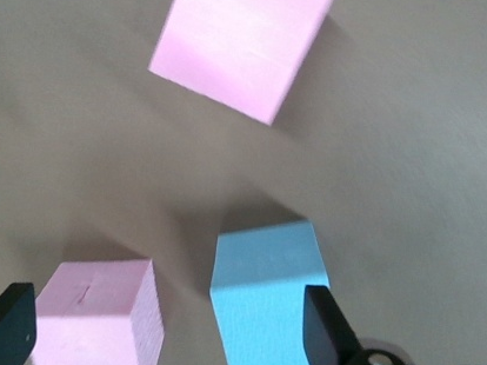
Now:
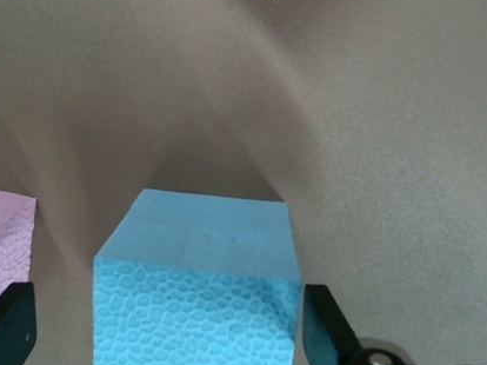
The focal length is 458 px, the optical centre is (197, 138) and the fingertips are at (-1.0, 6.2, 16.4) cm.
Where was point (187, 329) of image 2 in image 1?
[272, 319]
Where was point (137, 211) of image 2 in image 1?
[221, 254]
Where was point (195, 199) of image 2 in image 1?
[253, 235]
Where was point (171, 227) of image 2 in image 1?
[245, 260]
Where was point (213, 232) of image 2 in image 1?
[270, 256]
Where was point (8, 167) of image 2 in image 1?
[126, 244]
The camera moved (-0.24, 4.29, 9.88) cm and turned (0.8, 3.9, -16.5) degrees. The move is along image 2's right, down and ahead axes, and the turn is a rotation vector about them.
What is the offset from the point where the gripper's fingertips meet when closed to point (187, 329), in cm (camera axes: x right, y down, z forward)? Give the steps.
Same point in image 1: (272, 319)
Lens distortion: small
Without the rotation = (272, 319) rotated by (-0.8, -3.9, 16.5) degrees = (186, 335)
Shift in y = 335 - 329 = 6 px, too small to triangulate
Depth ≈ 13.0 cm
Right of the camera = (x - centre x) · depth / focal length = (187 - 197) · 13.0 / 458 = -0.3 cm
Down from the camera = (y - centre y) · depth / focal length = (329 - 138) · 13.0 / 458 = 5.4 cm
From the fingertips = (right, down, depth) - fingertips = (-0.3, 5.4, 13.0) - (-1.0, 6.2, 16.4) = (0.7, -0.8, -3.4) cm
Between the fingers? maybe
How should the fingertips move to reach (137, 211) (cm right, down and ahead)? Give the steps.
Same point in image 1: (221, 254)
Lens distortion: small
Without the rotation = (221, 254) rotated by (-0.8, -3.9, 16.5) degrees = (155, 258)
Shift in y = 258 - 211 = 47 px
Pixels from centre = 258 - 138 = 120 px
Depth = (focal length · move down - pixels from centre · move ahead) / shift = (458 · 4.29 - 120 · 9.88) / 47 = (1964.82 - 1185.6) / 47 = 779.22 / 47 = 16.6 cm
Right of the camera = (x - centre x) · depth / focal length = (137 - 197) · 16.6 / 458 = -2.2 cm
Down from the camera = (y - centre y) · depth / focal length = (211 - 138) · 16.6 / 458 = 2.6 cm
From the fingertips = (right, down, depth) - fingertips = (-2.2, 2.6, 16.6) - (-1.0, 6.2, 16.4) = (-1.2, -3.6, 0.2) cm
Between the fingers? no
